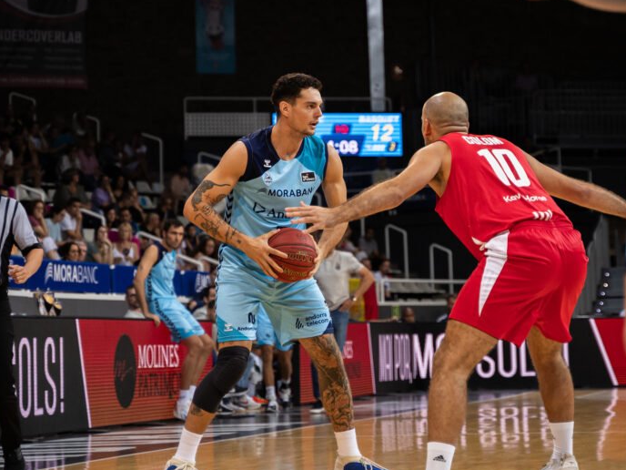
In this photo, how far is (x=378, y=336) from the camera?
51.5 ft

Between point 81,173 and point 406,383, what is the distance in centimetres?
731

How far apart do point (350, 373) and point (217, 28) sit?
41.3 feet

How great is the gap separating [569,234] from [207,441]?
4.49 metres

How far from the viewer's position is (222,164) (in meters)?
5.73

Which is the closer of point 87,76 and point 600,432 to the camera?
point 600,432

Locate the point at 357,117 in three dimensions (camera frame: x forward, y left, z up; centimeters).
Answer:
(2608, -106, 283)

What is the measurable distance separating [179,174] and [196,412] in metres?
17.9

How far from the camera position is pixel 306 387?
1393 centimetres

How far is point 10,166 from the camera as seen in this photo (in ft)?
59.2

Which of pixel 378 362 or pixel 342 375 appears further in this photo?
pixel 378 362

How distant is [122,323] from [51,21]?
10752mm

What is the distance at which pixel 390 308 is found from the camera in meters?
19.7

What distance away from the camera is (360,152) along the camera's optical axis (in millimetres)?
26069

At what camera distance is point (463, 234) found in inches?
205

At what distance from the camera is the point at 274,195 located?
5803 mm

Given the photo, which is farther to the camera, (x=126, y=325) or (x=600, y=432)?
(x=126, y=325)

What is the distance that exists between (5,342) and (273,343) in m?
6.41

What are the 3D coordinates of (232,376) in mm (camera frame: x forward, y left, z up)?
(5578, 414, -727)

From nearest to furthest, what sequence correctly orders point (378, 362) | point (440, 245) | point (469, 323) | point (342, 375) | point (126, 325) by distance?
point (469, 323) < point (342, 375) < point (126, 325) < point (378, 362) < point (440, 245)

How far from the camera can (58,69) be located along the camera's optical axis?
20.5 metres

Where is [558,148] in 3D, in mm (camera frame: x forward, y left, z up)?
(25184, -5704, 2000)

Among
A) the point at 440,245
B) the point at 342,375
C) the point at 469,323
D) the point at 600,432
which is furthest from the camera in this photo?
the point at 440,245
